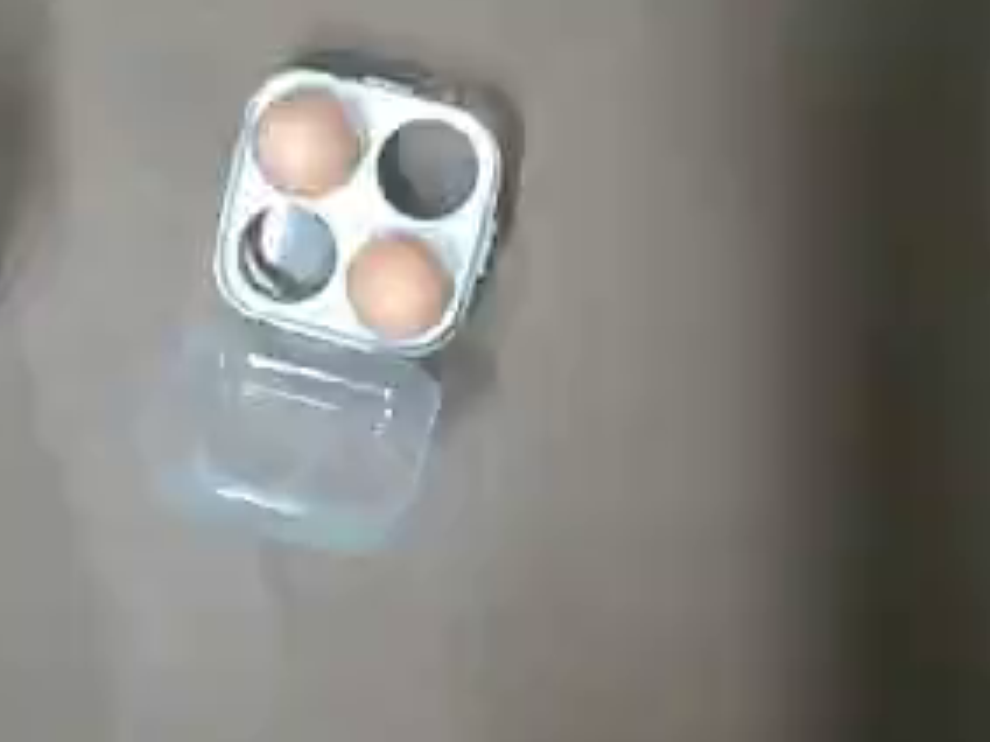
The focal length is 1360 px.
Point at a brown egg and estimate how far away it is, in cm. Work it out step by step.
Position in the image: (397, 278)
Endpoints: (362, 250), (436, 324)
Size in the image = sqrt((436 - 362)**2 + (324 - 250)**2) = 105 px
Real size ~ 4.2 cm
Depth = focal length * real size / size in the image = 1360 * 4.2 / 105 = 54.4 cm
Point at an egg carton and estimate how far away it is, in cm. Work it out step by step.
Position in the image: (421, 187)
Endpoints: (228, 172), (491, 244)
Size in the image = sqrt((491 - 228)**2 + (244 - 172)**2) = 273 px
Real size ~ 11.0 cm
Depth = focal length * real size / size in the image = 1360 * 11.0 / 273 = 54.8 cm
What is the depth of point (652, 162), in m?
0.559
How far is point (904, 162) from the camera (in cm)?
54.9
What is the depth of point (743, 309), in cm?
56.9
